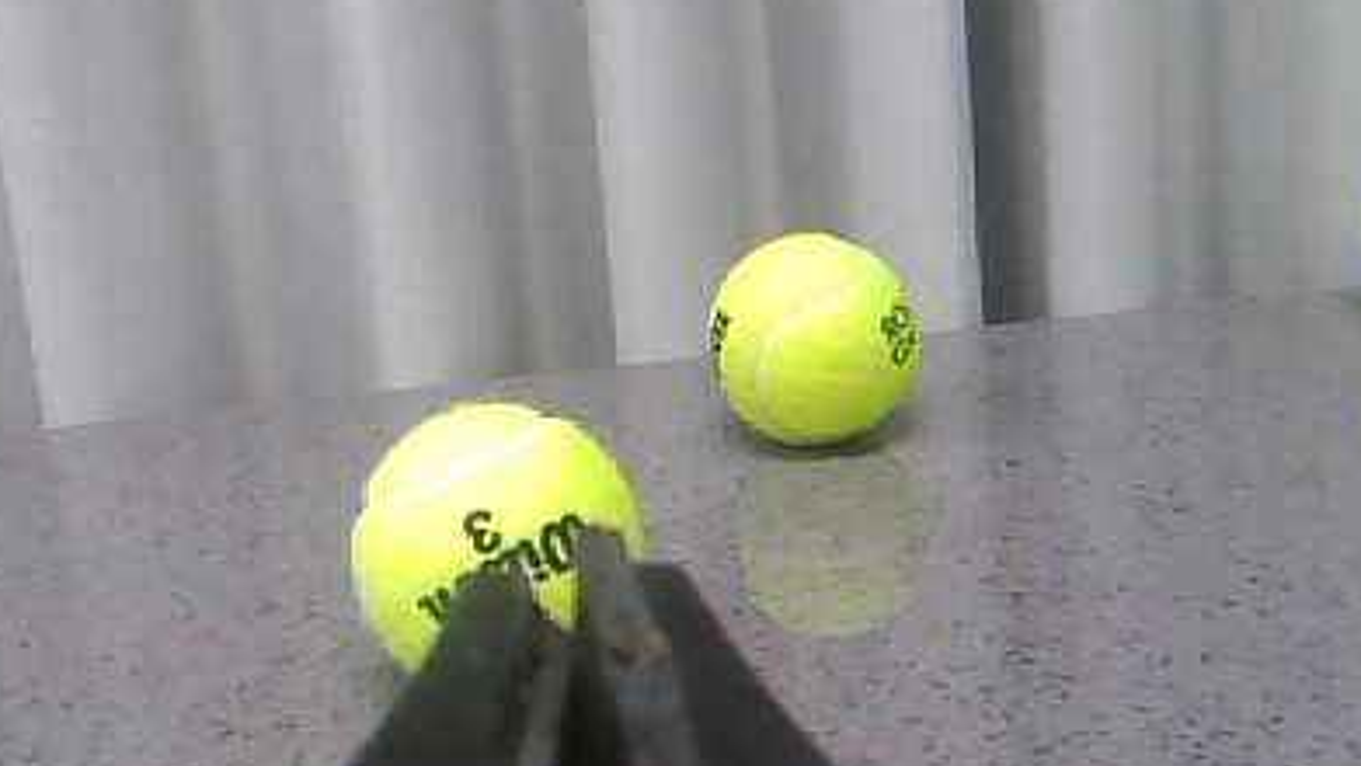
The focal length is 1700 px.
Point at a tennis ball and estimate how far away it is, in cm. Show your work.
Location: (496, 489)
Endpoints: (351, 559), (629, 481)
Size in pixels = √((629 − 351)² + (559 − 481)²) = 289 px
True size ≈ 6.8 cm
Distance from the camera = focal length × true size ÷ size in pixels = 1700 × 6.8 ÷ 289 = 40.0 cm
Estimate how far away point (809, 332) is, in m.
0.530
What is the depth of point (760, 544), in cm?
47.7
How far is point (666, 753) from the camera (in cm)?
9.2
